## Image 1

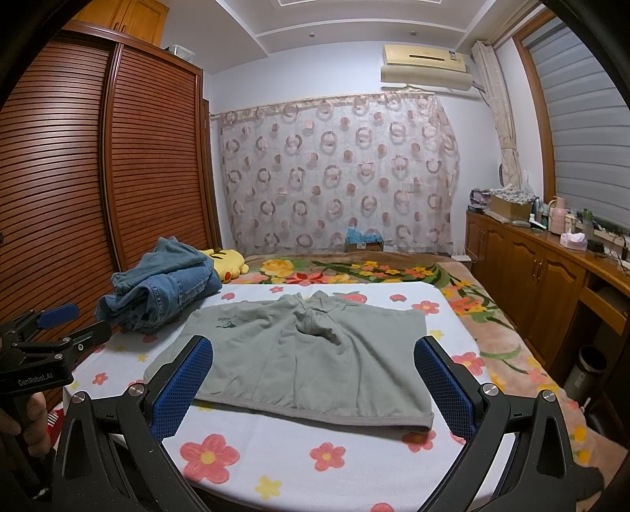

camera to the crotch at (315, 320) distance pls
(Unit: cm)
39.8 cm
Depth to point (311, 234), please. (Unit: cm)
246.4 cm
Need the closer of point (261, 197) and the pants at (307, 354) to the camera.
the pants at (307, 354)
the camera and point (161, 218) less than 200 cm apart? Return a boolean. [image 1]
true
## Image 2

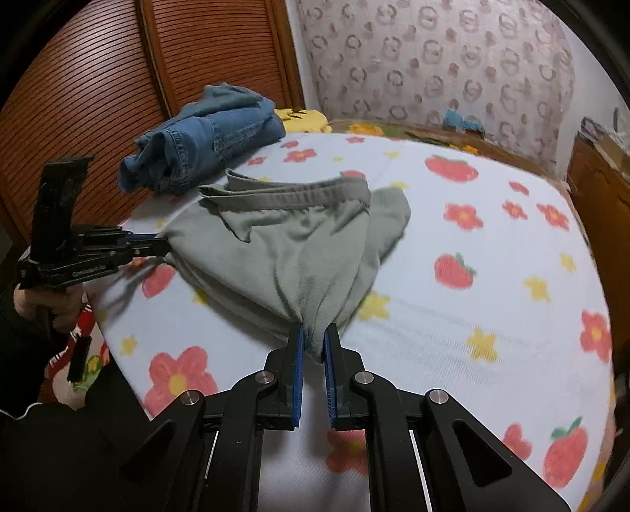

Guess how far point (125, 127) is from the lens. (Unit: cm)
52.1 cm
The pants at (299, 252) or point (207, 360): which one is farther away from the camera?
the pants at (299, 252)
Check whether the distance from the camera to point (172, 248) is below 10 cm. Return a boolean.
false
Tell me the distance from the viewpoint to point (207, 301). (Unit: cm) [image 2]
18.0 cm
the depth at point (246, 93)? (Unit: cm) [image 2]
29.9 cm
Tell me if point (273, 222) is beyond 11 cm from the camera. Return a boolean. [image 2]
true
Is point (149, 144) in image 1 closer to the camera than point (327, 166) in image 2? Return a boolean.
false
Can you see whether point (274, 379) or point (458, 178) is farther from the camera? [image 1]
point (458, 178)
